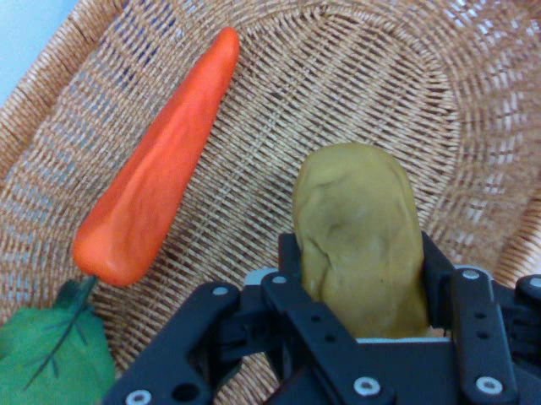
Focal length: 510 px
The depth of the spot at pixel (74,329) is 25.5 centimeters.
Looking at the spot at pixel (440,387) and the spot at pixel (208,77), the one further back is the spot at pixel (208,77).
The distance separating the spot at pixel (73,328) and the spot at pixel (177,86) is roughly 16.0 centimeters.
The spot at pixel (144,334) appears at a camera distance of 29.5 centimeters.
